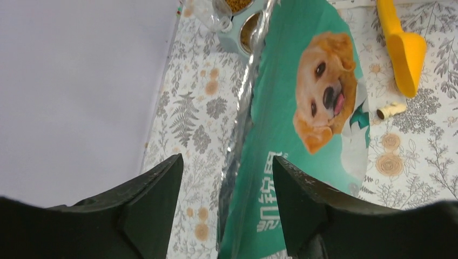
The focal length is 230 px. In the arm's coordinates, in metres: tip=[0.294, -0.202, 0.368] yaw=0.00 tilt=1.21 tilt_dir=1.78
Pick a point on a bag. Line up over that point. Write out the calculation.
Bag: pixel (309, 129)
Going straight down, the gripper lands at: (316, 186)
Offset right in the image ≈ 0.039 m, ignoring height (the point only appears left of the landing spot because of the viewpoint)
Offset up in the image ≈ 0.038 m
Image right, in the arm's axes = (cos(yaw), sin(yaw)) = (cos(0.00), sin(0.00)) = (1.000, 0.000)
Image up, in the arm's axes = (-sin(yaw), cos(yaw)) = (0.000, 1.000)
Move = offset right × image right + offset up × image up = 0.039 × (1.000, 0.000) + 0.038 × (0.000, 1.000) = (0.039, 0.038) m
New position = tip + move = (0.294, -0.202) + (0.039, 0.038) = (0.333, -0.164) m
Length of the move = √(0.039² + 0.038²) = 0.054 m
Lined up already (within 0.02 m)? 0.054 ≥ 0.02, so no
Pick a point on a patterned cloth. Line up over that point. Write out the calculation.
Patterned cloth: pixel (412, 176)
Going straight down, the gripper lands at: (316, 186)
Offset right in the image ≈ 0.154 m
Offset up in the image ≈ 0.014 m
Image right, in the arm's axes = (cos(yaw), sin(yaw)) = (cos(0.00), sin(0.00)) = (1.000, 0.000)
Image up, in the arm's axes = (-sin(yaw), cos(yaw)) = (0.000, 1.000)
Move = offset right × image right + offset up × image up = 0.154 × (1.000, 0.000) + 0.014 × (0.000, 1.000) = (0.154, 0.014) m
New position = tip + move = (0.294, -0.202) + (0.154, 0.014) = (0.448, -0.188) m
Length of the move = √(0.154² + 0.014²) = 0.155 m
Lined up already (within 0.02 m)? 0.155 ≥ 0.02, so no
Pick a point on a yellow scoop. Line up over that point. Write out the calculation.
Yellow scoop: pixel (406, 44)
Going straight down, the gripper lands at: (316, 186)
Offset right in the image ≈ 0.171 m
Offset up in the image ≈ 0.220 m
Image right, in the arm's axes = (cos(yaw), sin(yaw)) = (cos(0.00), sin(0.00)) = (1.000, 0.000)
Image up, in the arm's axes = (-sin(yaw), cos(yaw)) = (0.000, 1.000)
Move = offset right × image right + offset up × image up = 0.171 × (1.000, 0.000) + 0.220 × (0.000, 1.000) = (0.171, 0.220) m
New position = tip + move = (0.294, -0.202) + (0.171, 0.220) = (0.465, 0.018) m
Length of the move = √(0.171² + 0.220²) = 0.279 m
Lined up already (within 0.02 m)? 0.279 ≥ 0.02, so no
